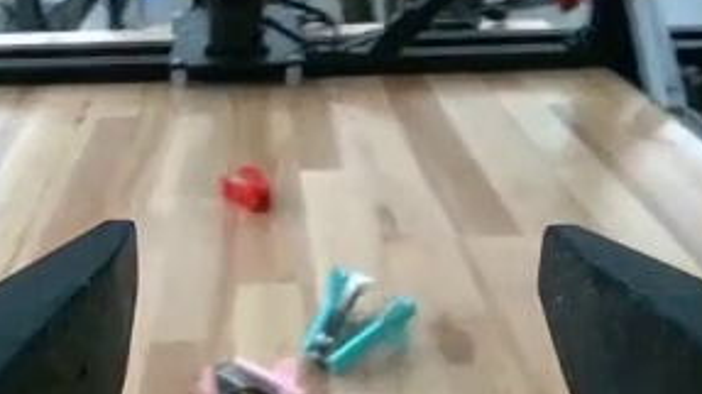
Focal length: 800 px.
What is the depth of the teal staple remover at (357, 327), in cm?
40.9
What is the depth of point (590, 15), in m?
0.76
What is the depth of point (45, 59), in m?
0.77
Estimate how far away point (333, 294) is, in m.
0.40
